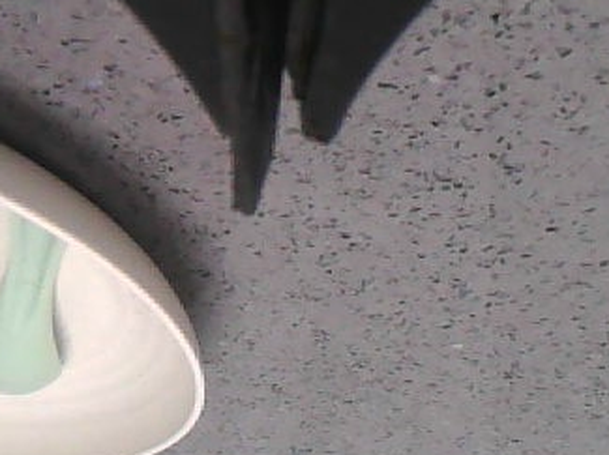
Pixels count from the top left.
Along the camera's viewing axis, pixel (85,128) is 23 centimetres out.
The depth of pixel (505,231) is 24 centimetres.
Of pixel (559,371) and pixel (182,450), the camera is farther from pixel (182,450).
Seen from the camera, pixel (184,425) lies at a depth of 30 centimetres.
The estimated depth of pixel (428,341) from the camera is 30 centimetres.
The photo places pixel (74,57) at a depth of 21 centimetres.
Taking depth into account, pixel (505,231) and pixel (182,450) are 23 centimetres apart.
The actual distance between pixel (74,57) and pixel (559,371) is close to 19 centimetres.
